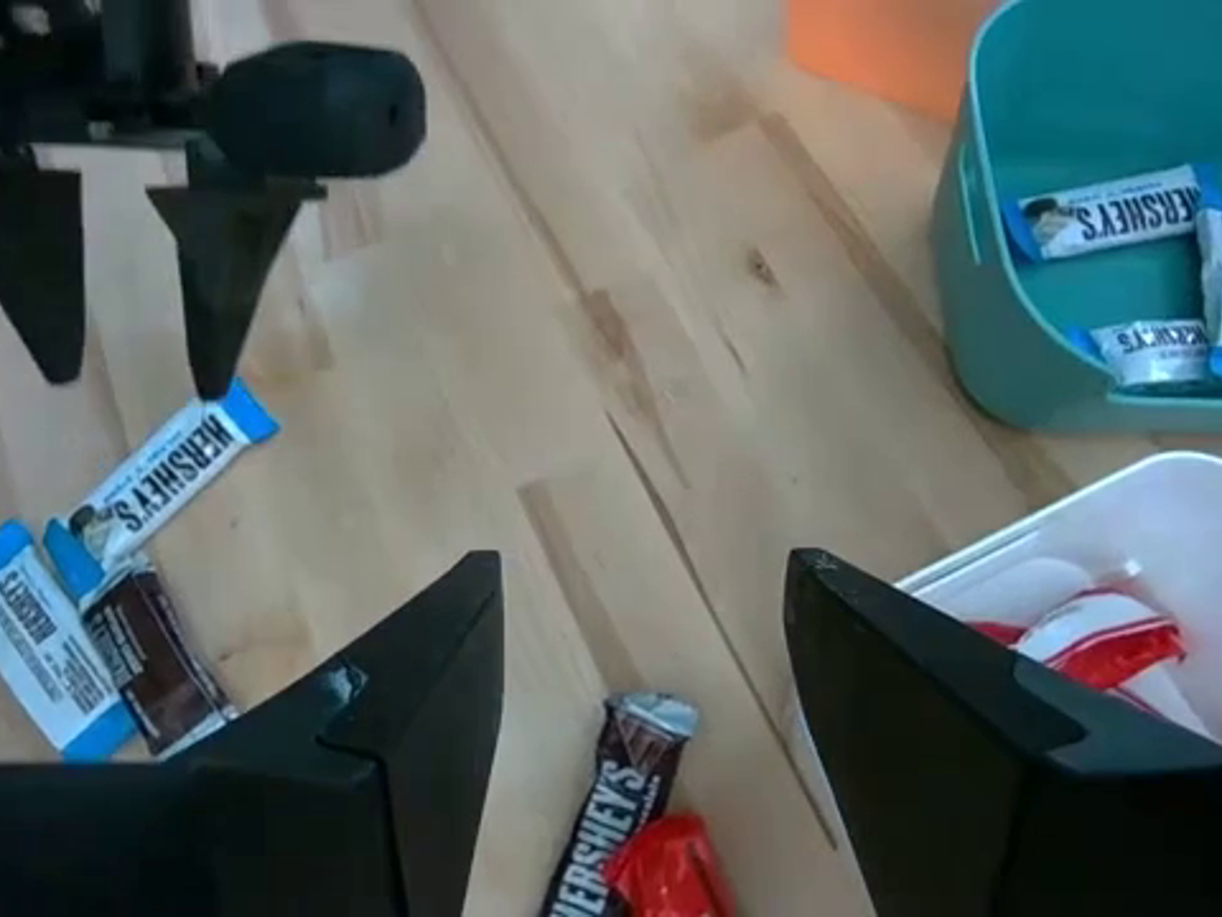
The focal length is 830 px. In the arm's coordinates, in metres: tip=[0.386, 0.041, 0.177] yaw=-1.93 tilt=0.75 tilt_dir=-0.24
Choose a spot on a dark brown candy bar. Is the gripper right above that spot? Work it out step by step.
Dark brown candy bar: pixel (647, 734)
Going straight down, the gripper lands at: (679, 710)
Offset right in the picture ≈ -0.010 m
Offset up in the picture ≈ -0.008 m
Picture right, in the arm's axes = (cos(yaw), sin(yaw)) = (cos(-1.93), sin(-1.93)) = (-0.352, -0.936)
Picture up, in the arm's axes = (-sin(yaw), cos(yaw)) = (0.936, -0.352)
Move = offset right × picture right + offset up × picture up = -0.010 × (-0.352, -0.936) + (-0.008) × (0.936, -0.352) = (-0.004, 0.012) m
Target = tip + move = (0.386, 0.041) + (-0.004, 0.012) = (0.382, 0.053) m
Length of the move = √((-0.004)² + 0.012²) = 0.013 m
Lined up (within 0.02 m)? 0.013 < 0.02, so yes
